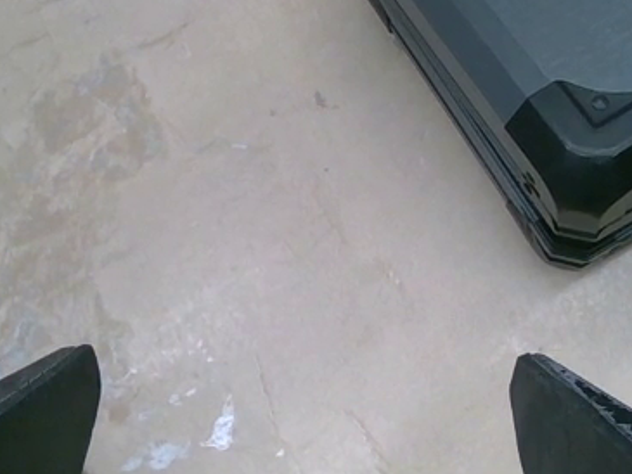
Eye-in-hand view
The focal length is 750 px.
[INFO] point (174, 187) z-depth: 0.443 m.
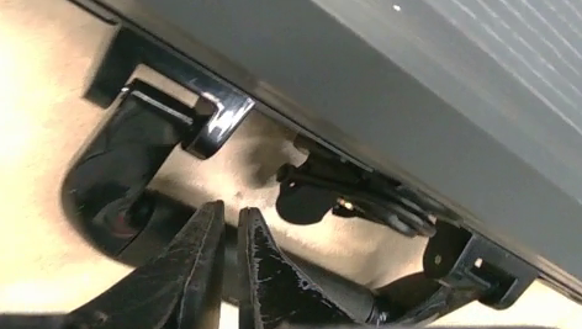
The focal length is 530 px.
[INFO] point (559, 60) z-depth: 0.088 m.
